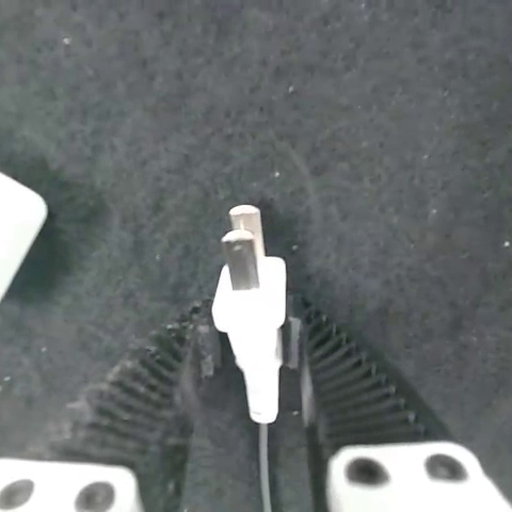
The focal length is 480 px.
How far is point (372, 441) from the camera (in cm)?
8.3
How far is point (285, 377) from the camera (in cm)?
12.4
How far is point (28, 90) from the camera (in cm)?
9.7
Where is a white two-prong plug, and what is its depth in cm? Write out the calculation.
Pixel: (249, 308)
Opposite edges: (212, 312), (284, 315)
Size in the image = √((284 − 212)² + (315 − 312)²) = 72 px
Physical size ≈ 1.6 cm
Depth = focal length × physical size / size in the image = 480 × 1.6 / 72 = 10.7 cm
